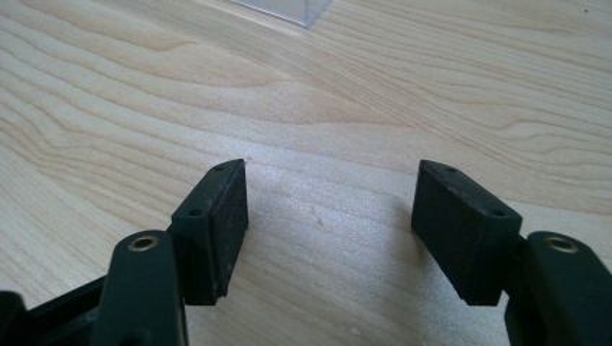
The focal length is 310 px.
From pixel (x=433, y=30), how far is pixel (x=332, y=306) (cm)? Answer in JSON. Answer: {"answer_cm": 14.1}
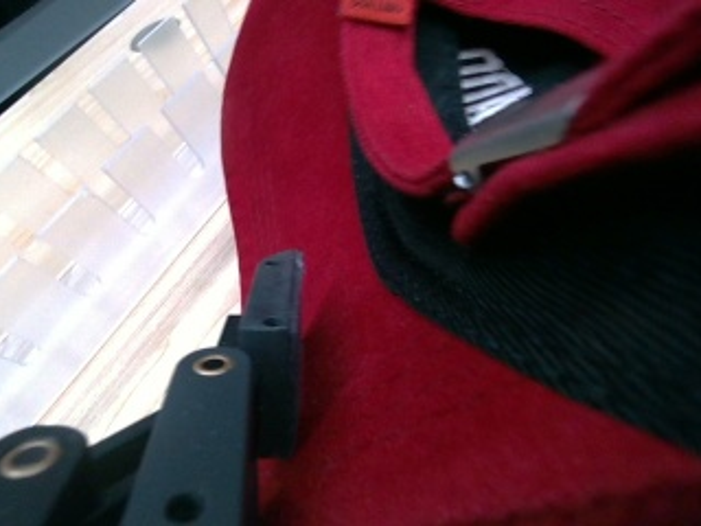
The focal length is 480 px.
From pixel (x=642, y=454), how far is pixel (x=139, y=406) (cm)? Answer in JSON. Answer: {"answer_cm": 21.0}
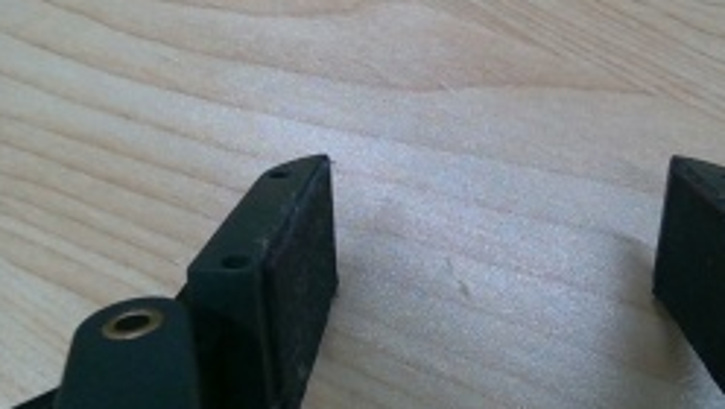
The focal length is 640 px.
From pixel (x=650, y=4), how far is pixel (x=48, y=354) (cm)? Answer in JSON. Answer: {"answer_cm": 13.5}
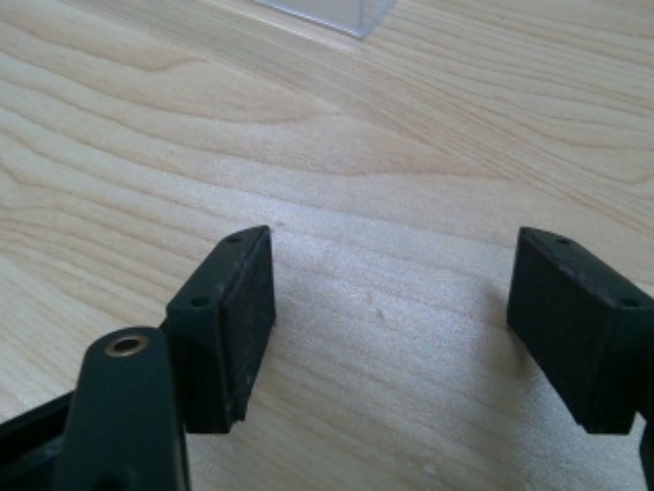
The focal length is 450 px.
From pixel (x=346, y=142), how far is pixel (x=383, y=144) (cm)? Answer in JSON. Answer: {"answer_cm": 1.1}
